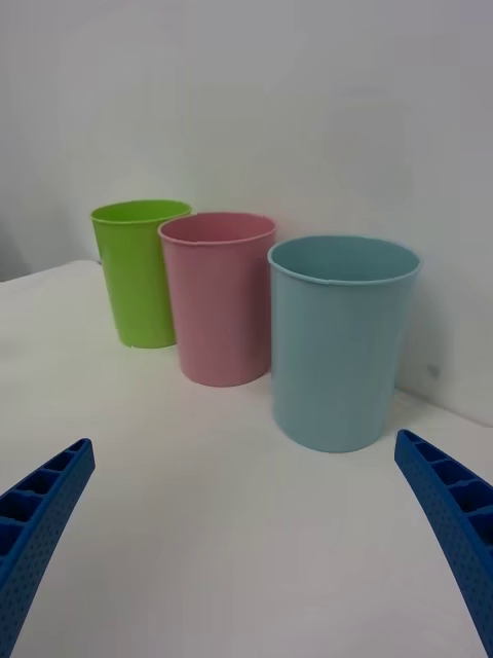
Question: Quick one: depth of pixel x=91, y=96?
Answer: 82.6 cm

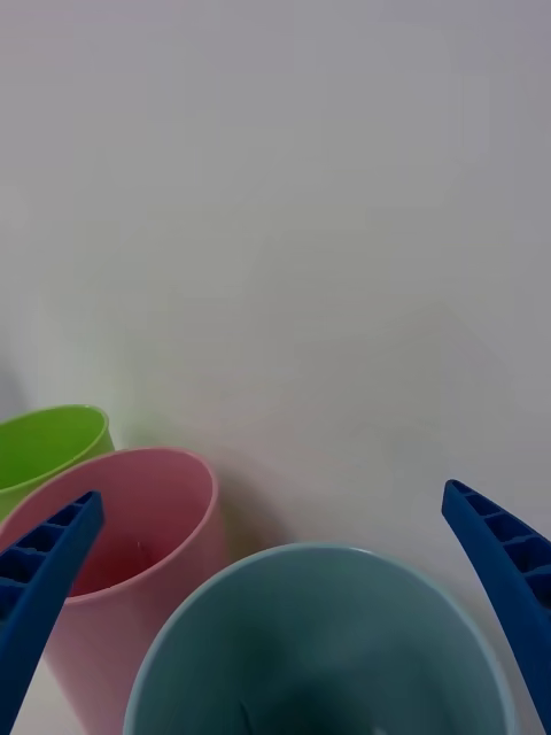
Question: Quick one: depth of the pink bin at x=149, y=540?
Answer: 43.0 cm

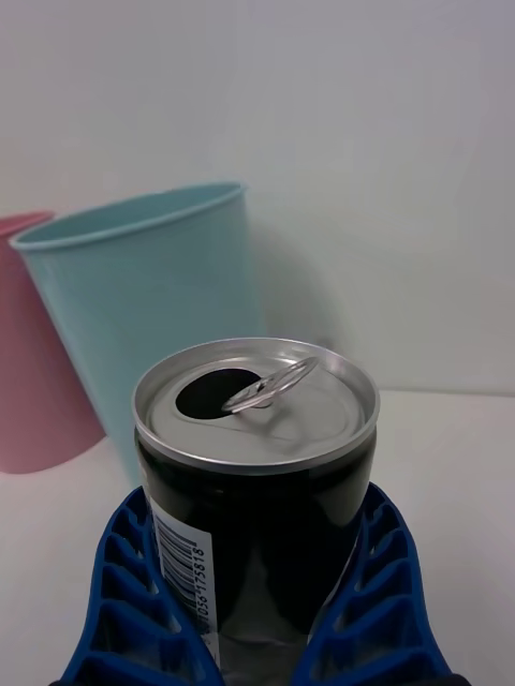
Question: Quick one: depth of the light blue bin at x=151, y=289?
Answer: 24.6 cm

